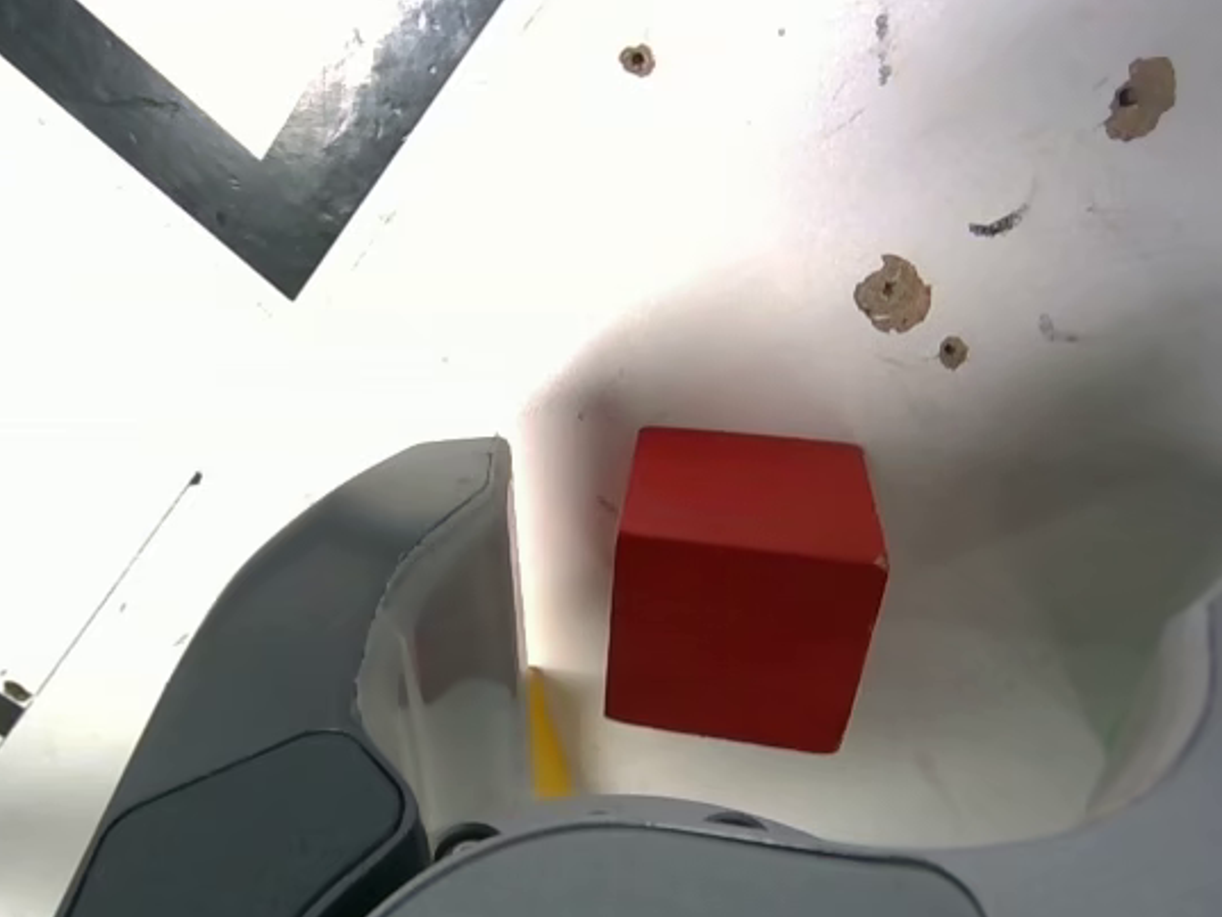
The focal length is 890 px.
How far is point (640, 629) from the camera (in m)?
0.145
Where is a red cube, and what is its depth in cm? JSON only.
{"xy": [745, 585], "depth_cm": 13.6}
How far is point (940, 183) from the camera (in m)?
0.135
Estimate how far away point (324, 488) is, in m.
0.194
